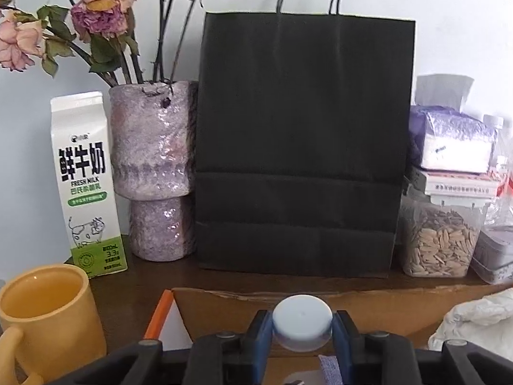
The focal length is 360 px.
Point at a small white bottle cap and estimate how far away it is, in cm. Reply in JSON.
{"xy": [301, 317], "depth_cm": 13.5}
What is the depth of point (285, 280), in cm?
45.1
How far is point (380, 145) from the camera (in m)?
0.402
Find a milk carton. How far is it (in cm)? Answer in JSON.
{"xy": [78, 118], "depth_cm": 34.6}
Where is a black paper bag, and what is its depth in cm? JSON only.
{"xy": [304, 110], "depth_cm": 39.9}
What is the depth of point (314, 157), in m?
0.416
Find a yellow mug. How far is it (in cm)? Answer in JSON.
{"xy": [54, 347], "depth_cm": 22.3}
